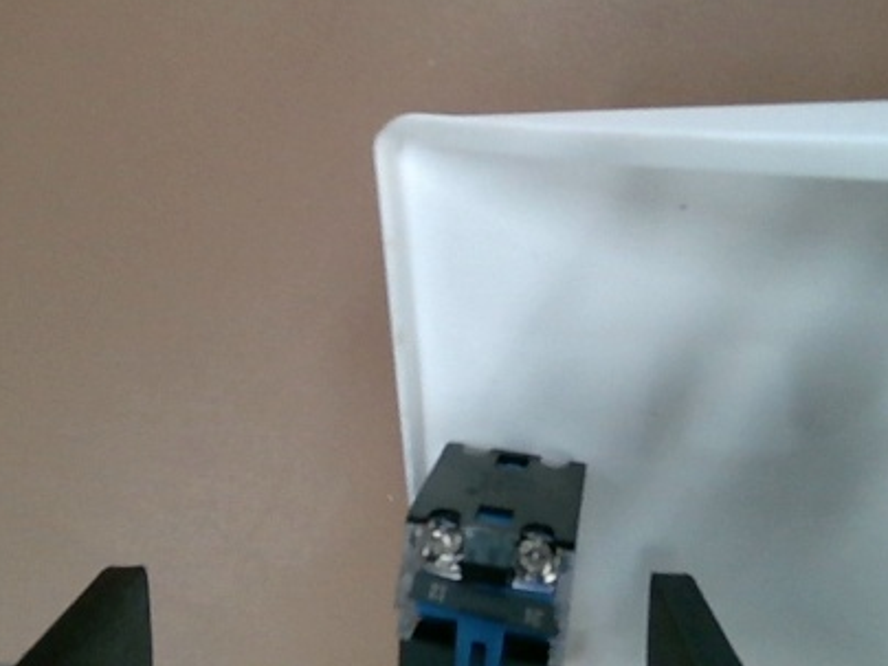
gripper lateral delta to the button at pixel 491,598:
right 16 mm
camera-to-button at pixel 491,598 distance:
167 mm
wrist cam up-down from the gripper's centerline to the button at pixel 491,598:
down 2 mm
